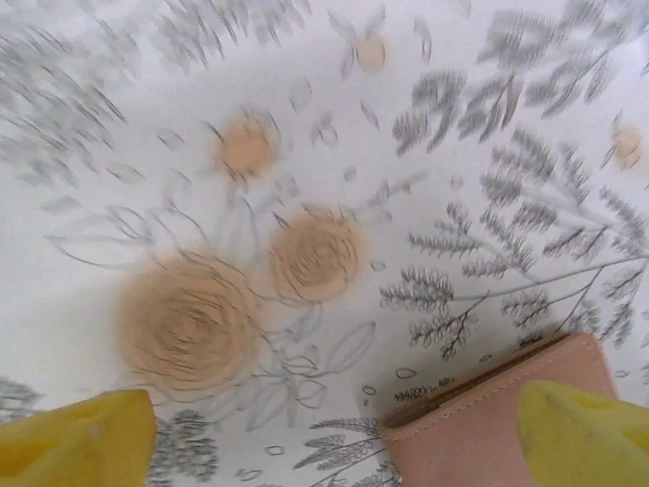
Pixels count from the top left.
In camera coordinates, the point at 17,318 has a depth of 121 millimetres.
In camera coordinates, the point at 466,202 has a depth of 146 millimetres.
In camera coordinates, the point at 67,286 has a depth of 123 millimetres.
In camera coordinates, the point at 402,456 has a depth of 135 millimetres.
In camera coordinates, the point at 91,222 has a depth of 123 millimetres.
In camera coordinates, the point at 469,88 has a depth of 144 millimetres.
